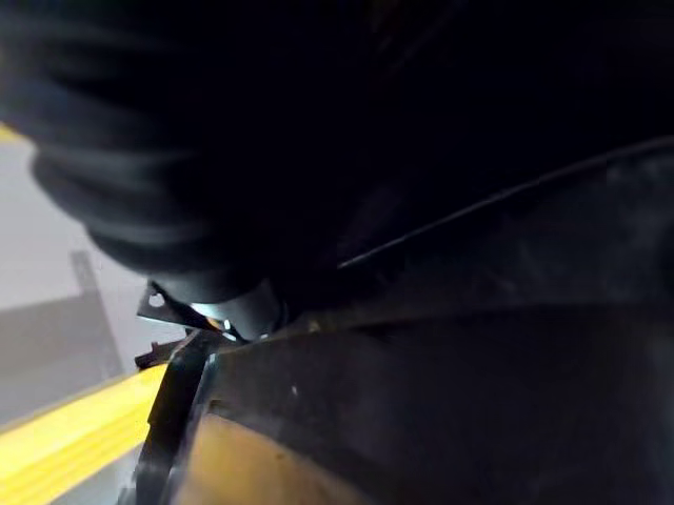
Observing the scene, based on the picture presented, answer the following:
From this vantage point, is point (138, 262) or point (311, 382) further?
point (311, 382)

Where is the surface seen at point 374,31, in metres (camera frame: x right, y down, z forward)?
(0.011, -0.050, 0.068)

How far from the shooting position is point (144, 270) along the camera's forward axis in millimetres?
83

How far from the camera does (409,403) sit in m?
0.087

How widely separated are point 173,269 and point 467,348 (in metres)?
0.074

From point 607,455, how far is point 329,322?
0.076m

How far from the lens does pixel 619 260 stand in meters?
0.062

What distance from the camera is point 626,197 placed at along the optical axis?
6.3 centimetres

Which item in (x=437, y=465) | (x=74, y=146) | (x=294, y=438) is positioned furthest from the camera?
(x=294, y=438)

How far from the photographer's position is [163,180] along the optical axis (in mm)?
62

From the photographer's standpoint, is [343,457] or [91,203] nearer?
[91,203]

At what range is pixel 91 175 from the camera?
2.40 inches

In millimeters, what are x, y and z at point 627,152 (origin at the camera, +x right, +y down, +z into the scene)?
(60, -23, 63)

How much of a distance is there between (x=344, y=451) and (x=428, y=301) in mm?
52

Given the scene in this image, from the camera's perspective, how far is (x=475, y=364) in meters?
0.077

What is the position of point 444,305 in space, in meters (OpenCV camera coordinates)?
(0.032, 0.009, 0.086)

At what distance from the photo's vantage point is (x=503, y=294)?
76mm

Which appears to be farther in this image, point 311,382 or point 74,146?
point 311,382

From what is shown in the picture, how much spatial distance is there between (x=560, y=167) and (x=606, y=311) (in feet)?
0.101

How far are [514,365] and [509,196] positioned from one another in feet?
0.125

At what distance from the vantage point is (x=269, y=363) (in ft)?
0.480

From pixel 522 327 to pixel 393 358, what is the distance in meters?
0.035

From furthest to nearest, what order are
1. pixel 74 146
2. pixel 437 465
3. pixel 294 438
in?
pixel 294 438 > pixel 437 465 > pixel 74 146
